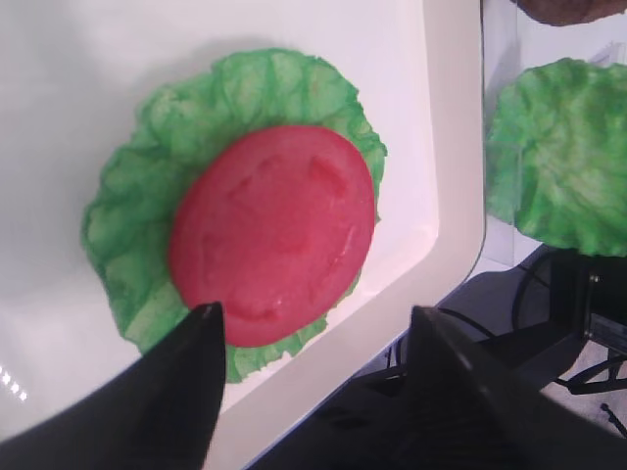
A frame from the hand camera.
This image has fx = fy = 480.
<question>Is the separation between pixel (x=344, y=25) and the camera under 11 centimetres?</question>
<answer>no</answer>
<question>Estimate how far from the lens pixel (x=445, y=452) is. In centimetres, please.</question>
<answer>That's 9.4 centimetres.</answer>
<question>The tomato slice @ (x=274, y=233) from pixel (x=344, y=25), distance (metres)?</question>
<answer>Somewhere around 0.091 metres.</answer>
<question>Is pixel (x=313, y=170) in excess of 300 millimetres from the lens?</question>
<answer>no</answer>
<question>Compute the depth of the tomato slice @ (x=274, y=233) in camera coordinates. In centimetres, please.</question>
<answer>About 16.3 centimetres.</answer>
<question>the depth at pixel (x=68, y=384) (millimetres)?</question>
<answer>Approximately 170 millimetres.</answer>
